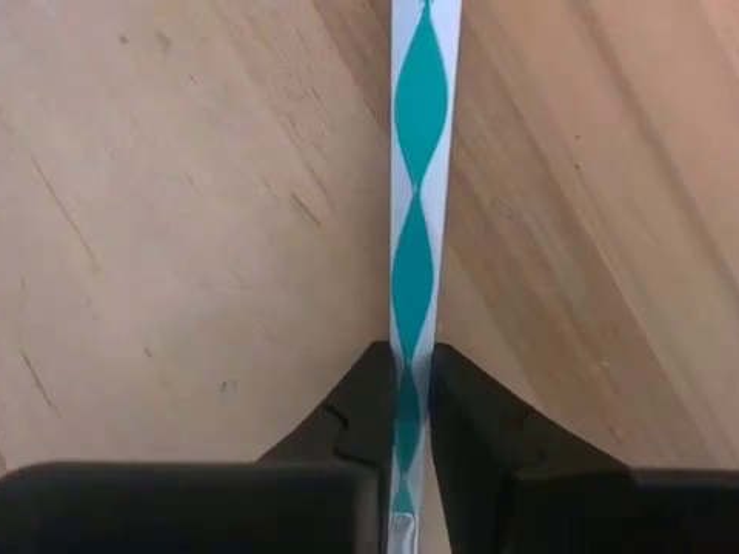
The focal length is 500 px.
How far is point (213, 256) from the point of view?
0.338 ft

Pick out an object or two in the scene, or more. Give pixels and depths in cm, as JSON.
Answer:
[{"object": "slim knife handle", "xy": [416, 262], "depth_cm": 10.0}, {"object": "wooden table", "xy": [114, 230], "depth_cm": 10.2}]

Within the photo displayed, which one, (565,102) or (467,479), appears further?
(565,102)

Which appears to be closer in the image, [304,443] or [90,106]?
[304,443]

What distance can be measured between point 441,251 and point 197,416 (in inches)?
2.42

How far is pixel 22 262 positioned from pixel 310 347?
0.203 feet

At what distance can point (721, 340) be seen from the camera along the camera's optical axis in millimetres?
107

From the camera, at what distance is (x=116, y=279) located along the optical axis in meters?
0.10

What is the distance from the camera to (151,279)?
103 millimetres

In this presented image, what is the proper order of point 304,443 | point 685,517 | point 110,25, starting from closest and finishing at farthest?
1. point 685,517
2. point 304,443
3. point 110,25

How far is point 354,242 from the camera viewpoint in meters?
0.10

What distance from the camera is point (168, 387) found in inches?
4.13

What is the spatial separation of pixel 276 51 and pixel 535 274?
7.0cm

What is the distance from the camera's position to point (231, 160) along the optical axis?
0.334 ft

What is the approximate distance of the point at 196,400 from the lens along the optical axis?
10.5 centimetres

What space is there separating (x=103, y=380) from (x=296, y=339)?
4.1 centimetres

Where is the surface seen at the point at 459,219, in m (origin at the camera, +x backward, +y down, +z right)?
(-0.104, -0.012, 0.019)

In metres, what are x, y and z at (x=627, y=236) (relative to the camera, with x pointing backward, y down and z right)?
(-0.105, -0.009, 0.054)
